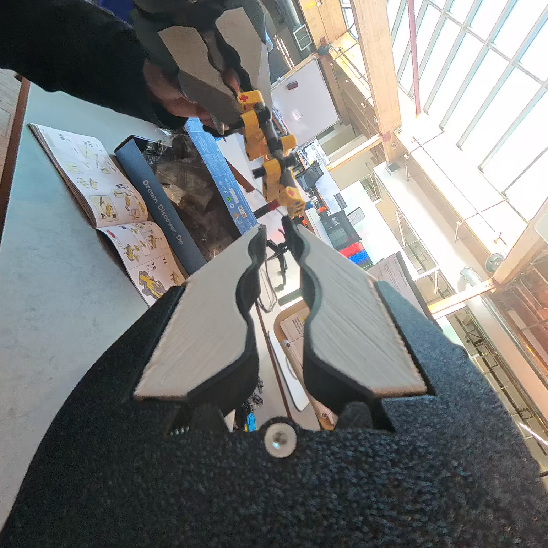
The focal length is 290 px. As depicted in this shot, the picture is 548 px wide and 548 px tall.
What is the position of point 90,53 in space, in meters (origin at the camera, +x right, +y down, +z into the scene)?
(-0.181, -0.219, 0.274)

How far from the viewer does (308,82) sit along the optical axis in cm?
296.2

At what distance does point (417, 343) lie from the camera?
0.247 feet

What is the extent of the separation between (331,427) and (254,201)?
844mm

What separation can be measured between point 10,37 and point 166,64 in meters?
0.230

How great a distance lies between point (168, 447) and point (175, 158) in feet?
2.107

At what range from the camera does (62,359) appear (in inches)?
13.45

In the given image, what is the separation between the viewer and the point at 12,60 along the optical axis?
0.953 feet

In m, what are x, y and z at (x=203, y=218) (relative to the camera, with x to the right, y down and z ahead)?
(-0.157, -0.130, 0.646)

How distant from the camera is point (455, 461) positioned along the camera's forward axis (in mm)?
53

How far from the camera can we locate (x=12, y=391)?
292 millimetres

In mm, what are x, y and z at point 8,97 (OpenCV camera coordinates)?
(-1169, -786, 1254)

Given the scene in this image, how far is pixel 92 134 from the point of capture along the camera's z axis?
558 mm

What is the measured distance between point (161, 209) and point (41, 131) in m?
0.215

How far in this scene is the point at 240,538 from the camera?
43 mm

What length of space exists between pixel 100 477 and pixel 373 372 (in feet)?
0.187

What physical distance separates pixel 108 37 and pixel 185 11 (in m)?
0.131

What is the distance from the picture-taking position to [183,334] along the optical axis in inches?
3.11
